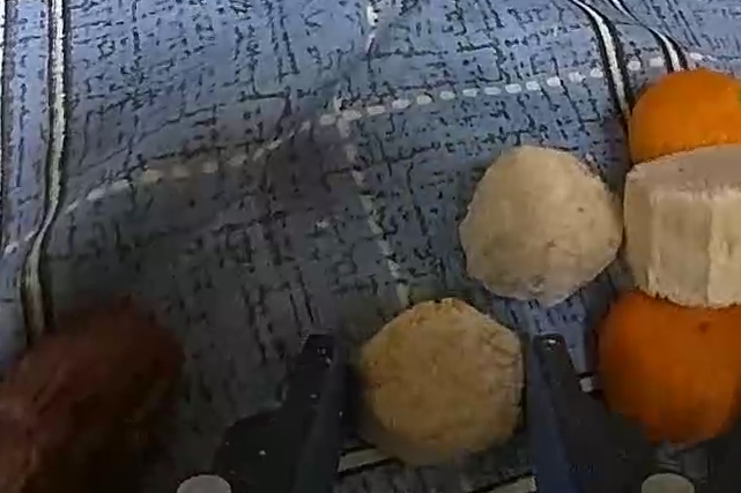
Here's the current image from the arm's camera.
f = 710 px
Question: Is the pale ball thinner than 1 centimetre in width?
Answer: no

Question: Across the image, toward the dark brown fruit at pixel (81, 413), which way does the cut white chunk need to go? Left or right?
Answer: left

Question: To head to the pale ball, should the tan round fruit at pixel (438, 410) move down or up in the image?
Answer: up

